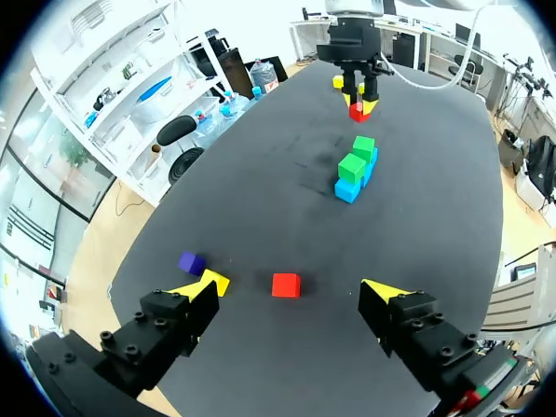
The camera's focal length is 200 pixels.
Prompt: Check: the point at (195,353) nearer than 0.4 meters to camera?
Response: Yes.

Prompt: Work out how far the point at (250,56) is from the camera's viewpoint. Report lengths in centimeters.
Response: ~195.2 centimeters.

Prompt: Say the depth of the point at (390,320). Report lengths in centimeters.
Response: ~6.5 centimeters.

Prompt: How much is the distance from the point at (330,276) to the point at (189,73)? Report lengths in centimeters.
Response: ~208.1 centimeters.

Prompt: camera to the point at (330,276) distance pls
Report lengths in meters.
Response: ~0.248 meters.

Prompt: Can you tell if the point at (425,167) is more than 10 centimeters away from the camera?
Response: Yes.

